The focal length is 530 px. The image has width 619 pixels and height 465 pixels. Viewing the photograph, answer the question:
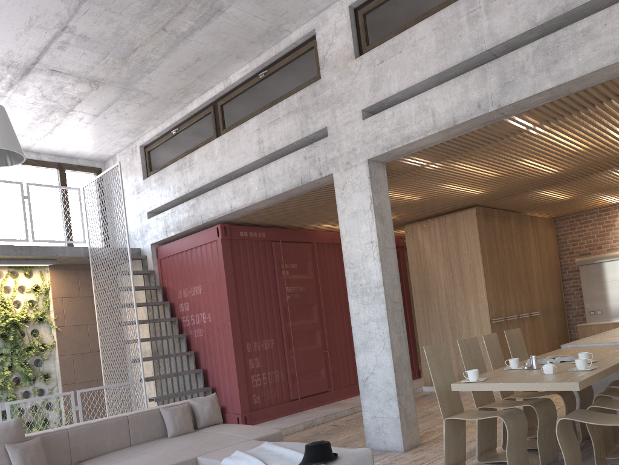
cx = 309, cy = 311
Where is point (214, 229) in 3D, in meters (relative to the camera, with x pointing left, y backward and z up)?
(1.46, -8.12, 1.26)

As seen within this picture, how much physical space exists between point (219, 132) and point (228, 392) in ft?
12.8

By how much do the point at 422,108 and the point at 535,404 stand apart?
10.1 feet

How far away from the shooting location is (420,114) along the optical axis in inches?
212

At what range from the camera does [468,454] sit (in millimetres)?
5426

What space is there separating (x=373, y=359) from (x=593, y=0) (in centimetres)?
384

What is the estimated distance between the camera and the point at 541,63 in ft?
14.9

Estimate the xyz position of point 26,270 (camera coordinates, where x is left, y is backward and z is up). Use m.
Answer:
(4.83, -9.06, 0.72)

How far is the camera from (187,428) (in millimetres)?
5890

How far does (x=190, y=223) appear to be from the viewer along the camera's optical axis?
27.5 ft

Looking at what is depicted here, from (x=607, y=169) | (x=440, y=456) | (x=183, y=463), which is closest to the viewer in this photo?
(x=183, y=463)

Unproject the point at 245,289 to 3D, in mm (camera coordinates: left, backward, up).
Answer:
(1007, -8290, 365)

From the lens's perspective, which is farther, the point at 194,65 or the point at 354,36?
the point at 194,65

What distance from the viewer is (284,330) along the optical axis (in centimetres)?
873

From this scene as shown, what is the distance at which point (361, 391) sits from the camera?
20.2 ft

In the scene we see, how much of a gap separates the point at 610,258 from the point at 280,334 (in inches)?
278

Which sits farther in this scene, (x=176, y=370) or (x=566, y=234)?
(x=566, y=234)

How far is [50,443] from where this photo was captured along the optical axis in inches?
198

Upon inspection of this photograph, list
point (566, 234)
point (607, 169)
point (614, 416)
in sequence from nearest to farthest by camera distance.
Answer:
1. point (614, 416)
2. point (607, 169)
3. point (566, 234)

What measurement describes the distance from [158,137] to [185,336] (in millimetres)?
3428

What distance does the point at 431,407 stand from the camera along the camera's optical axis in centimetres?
837

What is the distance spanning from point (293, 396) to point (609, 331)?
480cm

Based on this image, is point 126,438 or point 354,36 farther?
point 354,36
